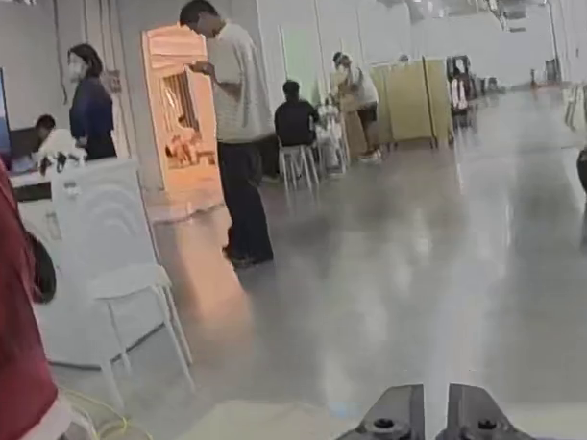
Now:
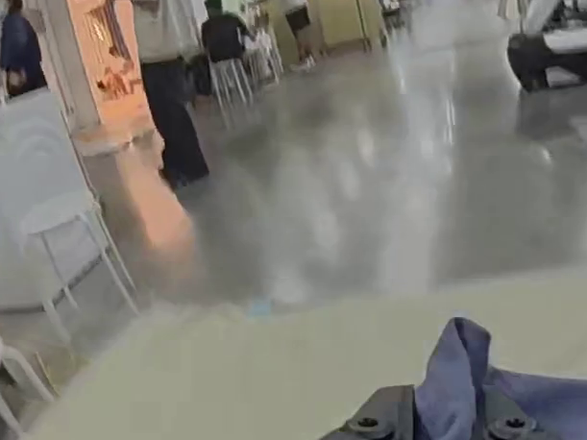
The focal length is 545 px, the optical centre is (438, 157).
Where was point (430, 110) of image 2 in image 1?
[490, 214]
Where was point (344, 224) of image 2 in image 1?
[396, 322]
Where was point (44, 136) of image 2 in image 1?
[120, 204]
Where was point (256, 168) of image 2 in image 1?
[316, 258]
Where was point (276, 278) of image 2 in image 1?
[326, 368]
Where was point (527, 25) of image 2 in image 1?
out of view
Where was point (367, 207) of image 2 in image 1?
[431, 311]
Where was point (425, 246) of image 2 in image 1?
[487, 355]
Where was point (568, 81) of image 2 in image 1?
out of view
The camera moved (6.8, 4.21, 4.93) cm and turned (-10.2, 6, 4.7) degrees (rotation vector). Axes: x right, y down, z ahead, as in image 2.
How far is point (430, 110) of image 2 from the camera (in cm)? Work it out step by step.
Same point in image 1: (490, 214)
Lens distortion: small
With the camera's turn undone = (490, 214) rotated by (10.2, -6, -4.7) degrees = (433, 115)
Shift in y = 115 - 110 = 5 px, too small to triangulate
Depth ≈ 380.8 cm
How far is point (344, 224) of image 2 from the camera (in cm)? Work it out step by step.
Same point in image 1: (396, 322)
Lens distortion: small
With the camera's turn undone = (396, 322) rotated by (10.2, -6, -4.7) degrees = (350, 227)
Shift in x = 350 - 344 = 6 px, too small to triangulate
Depth ≈ 226.4 cm
